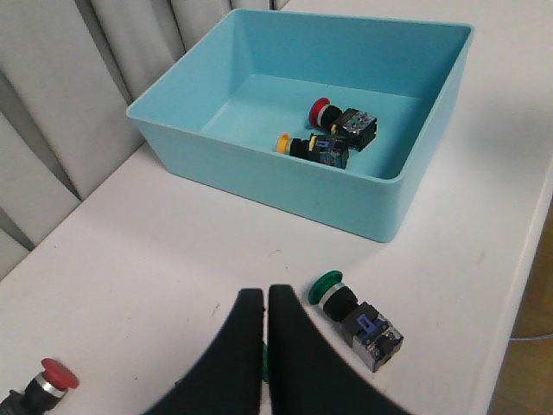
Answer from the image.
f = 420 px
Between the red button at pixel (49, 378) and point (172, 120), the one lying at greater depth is point (172, 120).
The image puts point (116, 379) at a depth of 350 mm.
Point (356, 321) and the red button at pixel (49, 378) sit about 238 mm from each other.
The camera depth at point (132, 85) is 475 mm.
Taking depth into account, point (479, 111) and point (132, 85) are 388 mm apart.
